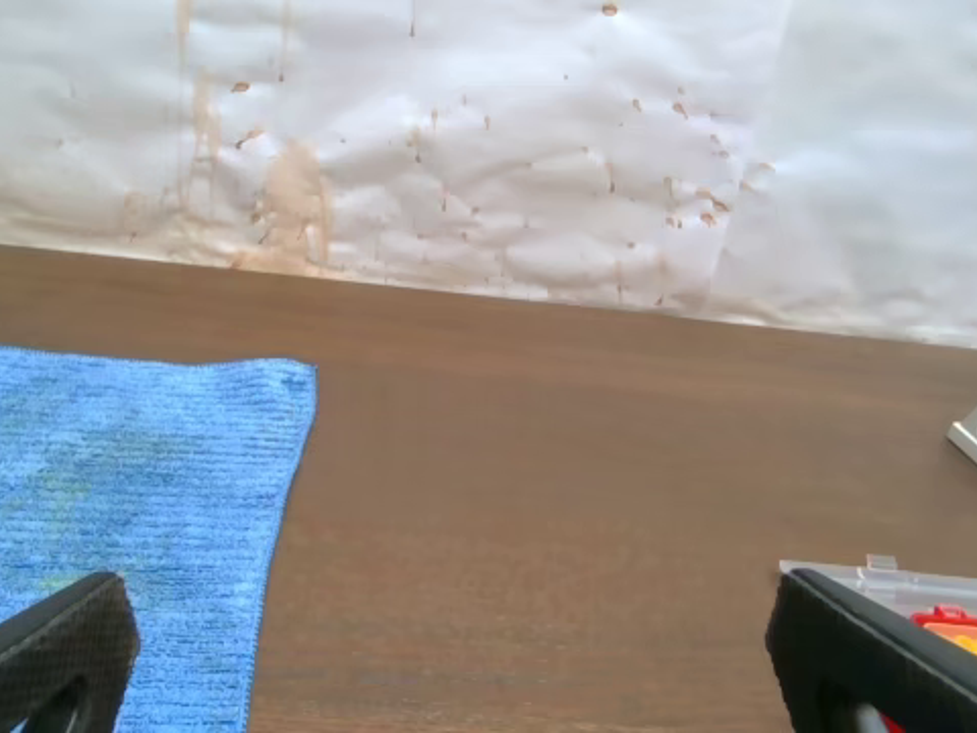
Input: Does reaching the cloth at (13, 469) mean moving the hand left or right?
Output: The answer is left.
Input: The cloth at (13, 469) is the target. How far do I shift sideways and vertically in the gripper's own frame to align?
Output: Go 24.0 cm left and 13.0 cm down.
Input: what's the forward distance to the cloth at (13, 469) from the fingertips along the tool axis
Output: Approximately 20.4 cm.
